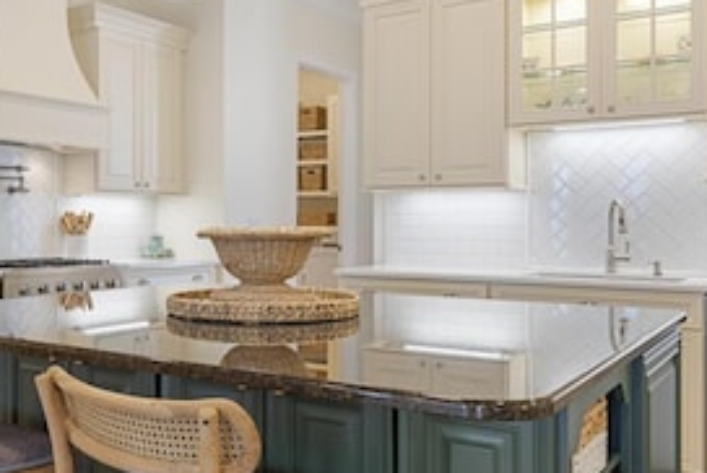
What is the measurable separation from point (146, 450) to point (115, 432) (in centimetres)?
7

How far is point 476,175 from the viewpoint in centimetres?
468

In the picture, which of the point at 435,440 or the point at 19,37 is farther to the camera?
the point at 19,37

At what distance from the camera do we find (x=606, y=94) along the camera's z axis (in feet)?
14.4

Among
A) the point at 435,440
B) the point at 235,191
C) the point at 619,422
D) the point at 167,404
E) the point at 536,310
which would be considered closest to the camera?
the point at 167,404

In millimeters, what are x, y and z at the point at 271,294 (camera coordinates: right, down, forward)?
(-228, 159, 2305)

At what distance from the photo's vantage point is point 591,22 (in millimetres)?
4404

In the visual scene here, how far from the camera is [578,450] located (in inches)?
68.0

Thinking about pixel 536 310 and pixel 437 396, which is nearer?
pixel 437 396

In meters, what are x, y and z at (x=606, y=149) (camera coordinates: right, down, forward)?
(1.29, -0.45, 4.68)

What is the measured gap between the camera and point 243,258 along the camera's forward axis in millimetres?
2305

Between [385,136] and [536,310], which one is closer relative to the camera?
[536,310]

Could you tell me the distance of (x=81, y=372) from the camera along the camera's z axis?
2.04 metres

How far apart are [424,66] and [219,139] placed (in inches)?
65.6

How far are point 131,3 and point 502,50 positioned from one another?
9.23ft

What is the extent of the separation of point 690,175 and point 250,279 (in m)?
2.90

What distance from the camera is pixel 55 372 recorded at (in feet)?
4.72

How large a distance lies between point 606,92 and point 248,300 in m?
2.76

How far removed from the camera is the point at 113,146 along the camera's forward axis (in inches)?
210

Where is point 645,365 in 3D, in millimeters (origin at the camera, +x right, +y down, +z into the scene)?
(691, 312, 2182)

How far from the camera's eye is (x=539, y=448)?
1.53 metres

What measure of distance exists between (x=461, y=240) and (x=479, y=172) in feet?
1.74

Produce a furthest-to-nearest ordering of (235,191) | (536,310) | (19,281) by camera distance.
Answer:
(235,191), (19,281), (536,310)
